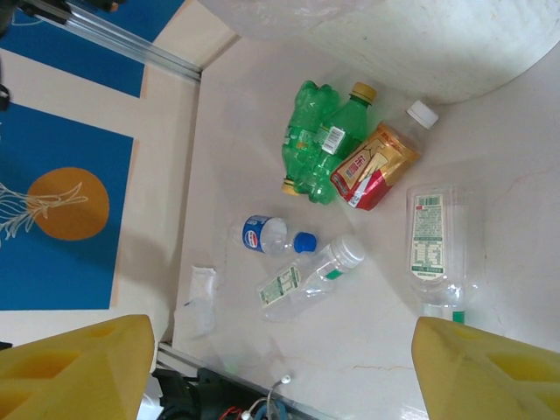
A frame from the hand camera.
Query: In a camera frame with z pointing forward, is the z-offset from the green-and-white label at pixel <426, 255> to the blue label at pixel <254, 227> positive or negative?
Result: Positive.
Query: Scanning the image from left to right, would you reach the green-and-white label at pixel <426, 255> after or before the gripper?
Result: After.
Query: Does a push to the right in the image carry the blue label at pixel <254, 227> away from or toward the green-and-white label at pixel <426, 255>?
Result: Toward.
